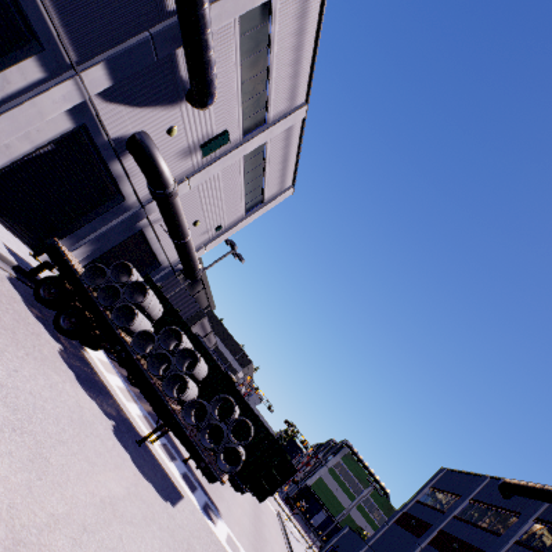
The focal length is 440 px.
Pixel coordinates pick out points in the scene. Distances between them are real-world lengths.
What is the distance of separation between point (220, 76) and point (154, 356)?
36.5ft

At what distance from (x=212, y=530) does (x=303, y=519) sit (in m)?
66.0

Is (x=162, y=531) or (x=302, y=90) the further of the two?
(x=302, y=90)

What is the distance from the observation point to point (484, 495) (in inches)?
1215

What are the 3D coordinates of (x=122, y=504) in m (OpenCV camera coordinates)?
(-3.22, 4.81, 9.06)

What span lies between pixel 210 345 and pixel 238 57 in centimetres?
4995

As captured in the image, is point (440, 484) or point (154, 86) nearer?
point (154, 86)

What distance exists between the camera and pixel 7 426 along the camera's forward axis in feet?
23.1

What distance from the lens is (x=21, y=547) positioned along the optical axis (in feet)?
17.2

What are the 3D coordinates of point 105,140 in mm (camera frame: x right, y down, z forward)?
(-6153, -4850, 16523)

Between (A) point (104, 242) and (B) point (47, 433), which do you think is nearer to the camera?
(B) point (47, 433)

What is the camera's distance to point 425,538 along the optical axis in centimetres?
3101

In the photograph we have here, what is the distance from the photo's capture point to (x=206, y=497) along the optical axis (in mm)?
17703

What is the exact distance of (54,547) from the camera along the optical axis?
584 centimetres

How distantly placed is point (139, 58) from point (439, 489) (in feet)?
129

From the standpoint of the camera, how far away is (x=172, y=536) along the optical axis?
413 inches

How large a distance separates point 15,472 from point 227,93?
16466mm

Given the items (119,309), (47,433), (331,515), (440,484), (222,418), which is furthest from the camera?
(331,515)

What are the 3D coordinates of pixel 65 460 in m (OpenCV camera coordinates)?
(-3.90, 3.44, 8.11)

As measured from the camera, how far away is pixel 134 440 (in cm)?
1364

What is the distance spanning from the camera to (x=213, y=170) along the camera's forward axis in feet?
74.0

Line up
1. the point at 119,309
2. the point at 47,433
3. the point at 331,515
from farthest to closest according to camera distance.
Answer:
the point at 331,515, the point at 119,309, the point at 47,433

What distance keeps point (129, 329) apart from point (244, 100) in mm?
11612
